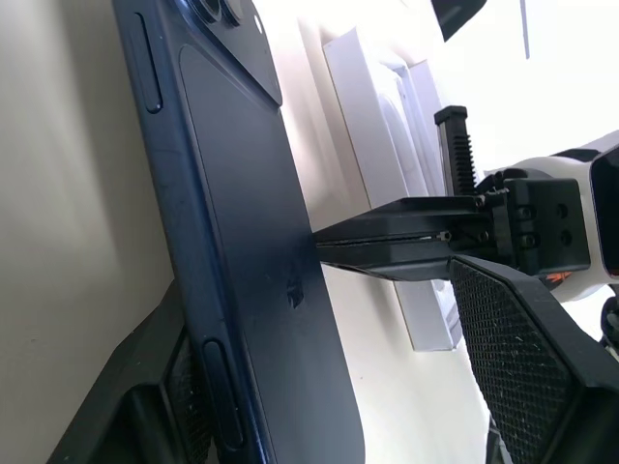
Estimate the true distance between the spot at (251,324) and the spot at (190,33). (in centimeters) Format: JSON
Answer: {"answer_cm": 6.1}
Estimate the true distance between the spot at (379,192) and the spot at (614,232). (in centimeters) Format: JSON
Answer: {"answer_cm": 11.8}
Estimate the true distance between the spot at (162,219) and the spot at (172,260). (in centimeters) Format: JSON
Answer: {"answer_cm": 0.7}
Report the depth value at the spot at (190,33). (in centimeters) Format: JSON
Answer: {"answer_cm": 7.8}
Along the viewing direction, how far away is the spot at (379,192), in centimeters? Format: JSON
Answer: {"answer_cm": 22.6}
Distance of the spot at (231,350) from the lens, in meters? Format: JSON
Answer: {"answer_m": 0.064}
